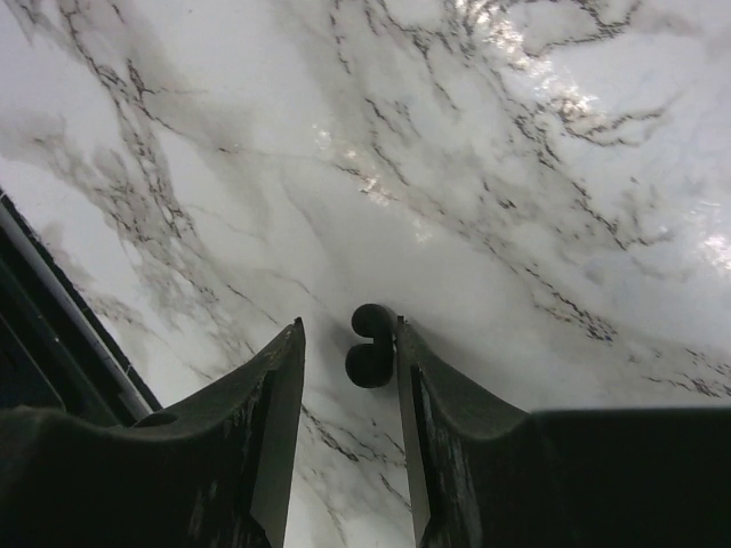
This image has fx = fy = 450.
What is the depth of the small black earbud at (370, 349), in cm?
15.7
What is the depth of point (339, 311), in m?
0.161
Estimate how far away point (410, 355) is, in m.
0.113
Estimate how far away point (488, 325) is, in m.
0.142
